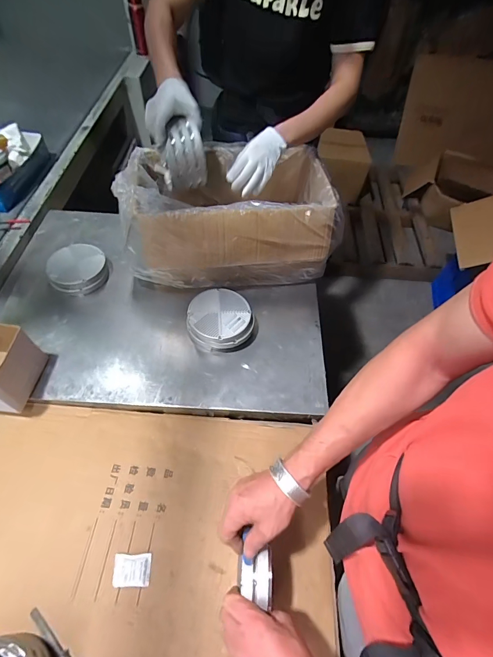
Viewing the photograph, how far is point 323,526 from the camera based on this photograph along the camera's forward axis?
0.576 m

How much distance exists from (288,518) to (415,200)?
199.6cm

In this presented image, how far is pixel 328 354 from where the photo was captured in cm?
211.0

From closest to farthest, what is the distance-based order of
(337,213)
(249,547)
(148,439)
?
(249,547)
(148,439)
(337,213)

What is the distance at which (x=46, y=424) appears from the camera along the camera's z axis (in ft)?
2.133

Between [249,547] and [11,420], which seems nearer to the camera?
[249,547]

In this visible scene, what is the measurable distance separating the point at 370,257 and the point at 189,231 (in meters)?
1.259

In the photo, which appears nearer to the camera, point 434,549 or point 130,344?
point 434,549

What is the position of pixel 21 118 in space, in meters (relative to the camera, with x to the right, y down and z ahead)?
(-0.854, -0.798, 1.262)

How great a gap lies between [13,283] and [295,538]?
2.704 ft

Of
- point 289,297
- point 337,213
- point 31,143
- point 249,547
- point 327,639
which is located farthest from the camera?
point 31,143

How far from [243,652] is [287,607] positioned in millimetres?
167

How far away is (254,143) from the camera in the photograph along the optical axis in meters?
0.693

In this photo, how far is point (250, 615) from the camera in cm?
38.7

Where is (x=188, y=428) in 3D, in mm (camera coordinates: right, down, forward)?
(-117, 200, 667)

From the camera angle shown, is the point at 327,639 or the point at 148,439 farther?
the point at 148,439

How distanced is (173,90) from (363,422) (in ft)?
2.235

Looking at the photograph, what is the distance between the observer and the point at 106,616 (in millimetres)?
491

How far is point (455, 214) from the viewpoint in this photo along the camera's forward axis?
1.418 meters

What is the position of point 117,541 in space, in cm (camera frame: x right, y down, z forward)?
(-21.4, 35.2, 55.0)

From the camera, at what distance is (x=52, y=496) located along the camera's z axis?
57.7 centimetres

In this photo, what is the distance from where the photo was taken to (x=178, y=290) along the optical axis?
81.7 cm

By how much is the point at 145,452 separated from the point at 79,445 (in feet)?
0.404
